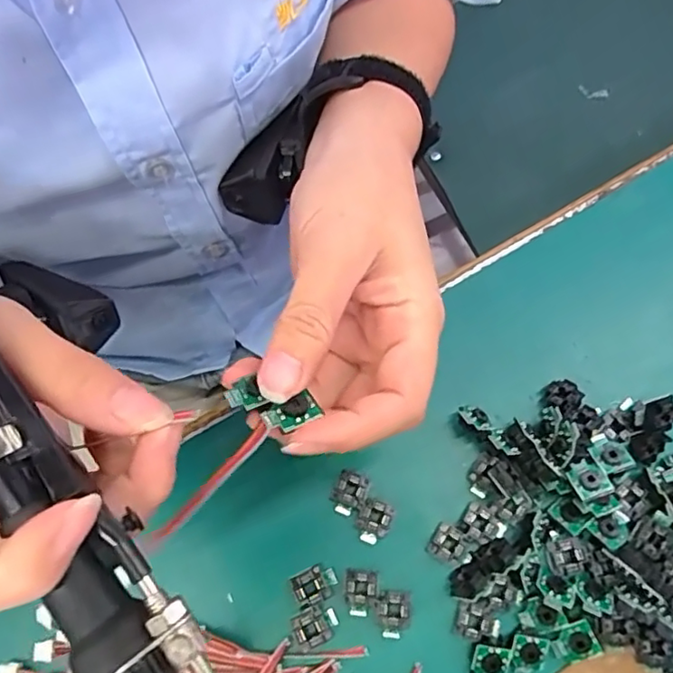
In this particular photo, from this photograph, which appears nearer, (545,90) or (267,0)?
(267,0)

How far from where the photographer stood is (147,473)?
0.17 metres

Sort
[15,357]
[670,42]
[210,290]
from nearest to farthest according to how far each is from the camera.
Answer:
[15,357] < [210,290] < [670,42]

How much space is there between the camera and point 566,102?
0.72 meters

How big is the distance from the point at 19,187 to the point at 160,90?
7.8cm

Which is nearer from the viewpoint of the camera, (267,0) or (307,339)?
(307,339)

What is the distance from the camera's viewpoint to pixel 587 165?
2.278 ft

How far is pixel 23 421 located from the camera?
15.7cm

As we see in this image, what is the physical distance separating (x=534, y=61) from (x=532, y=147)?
0.12 meters

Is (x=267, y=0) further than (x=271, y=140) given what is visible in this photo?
No

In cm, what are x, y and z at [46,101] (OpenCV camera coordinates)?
(-11.6, -9.4, 23.5)

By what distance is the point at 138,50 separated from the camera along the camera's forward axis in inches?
9.20

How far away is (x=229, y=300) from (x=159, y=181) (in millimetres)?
149

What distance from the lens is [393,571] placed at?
25.4cm

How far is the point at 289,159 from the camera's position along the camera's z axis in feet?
0.94

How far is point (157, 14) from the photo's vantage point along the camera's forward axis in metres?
0.23

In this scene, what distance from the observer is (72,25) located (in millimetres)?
219

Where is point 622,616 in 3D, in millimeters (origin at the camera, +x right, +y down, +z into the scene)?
(114, 111, 235)

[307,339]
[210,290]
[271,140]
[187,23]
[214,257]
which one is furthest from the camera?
[210,290]

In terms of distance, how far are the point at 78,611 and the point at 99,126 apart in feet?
0.62

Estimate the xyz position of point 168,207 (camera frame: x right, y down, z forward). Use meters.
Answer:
(-0.086, -0.066, 0.302)

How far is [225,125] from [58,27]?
0.07m

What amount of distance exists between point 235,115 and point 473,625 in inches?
9.48
